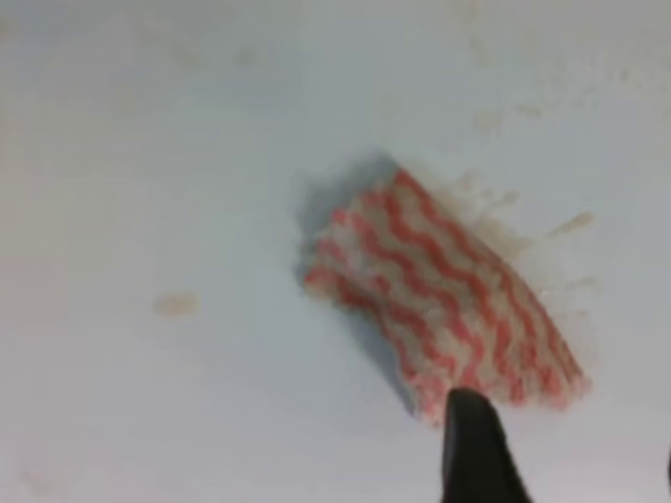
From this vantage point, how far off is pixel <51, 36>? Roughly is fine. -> ~10 inches
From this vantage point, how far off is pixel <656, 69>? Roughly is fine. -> ~11 inches
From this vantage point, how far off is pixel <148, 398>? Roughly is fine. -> ~10 inches
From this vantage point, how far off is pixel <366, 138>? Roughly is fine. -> ~11 inches
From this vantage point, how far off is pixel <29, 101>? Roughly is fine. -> ~10 inches
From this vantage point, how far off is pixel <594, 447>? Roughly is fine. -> ~11 inches
